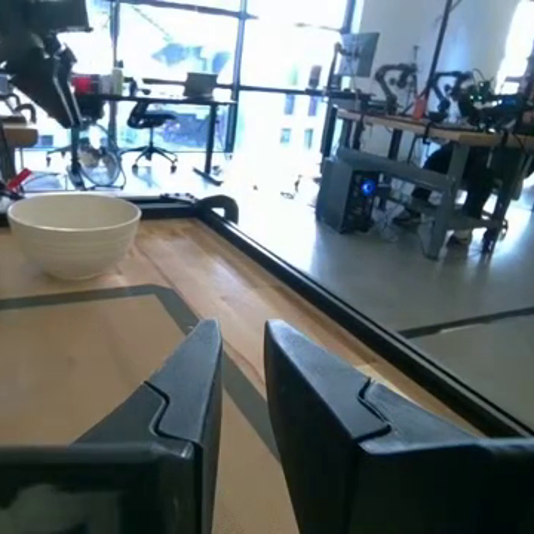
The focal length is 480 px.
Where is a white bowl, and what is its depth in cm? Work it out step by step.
Location: (92, 236)
Opposite edges: (14, 236), (134, 236)
Span in the image = 134 - 14 = 120 px
True span ≈ 13.0 cm
Distance = focal length · true span / span in the image = 480 · 13.0 / 120 = 52.0 cm
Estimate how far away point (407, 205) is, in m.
3.430
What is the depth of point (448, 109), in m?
3.432
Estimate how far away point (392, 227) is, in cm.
366.9
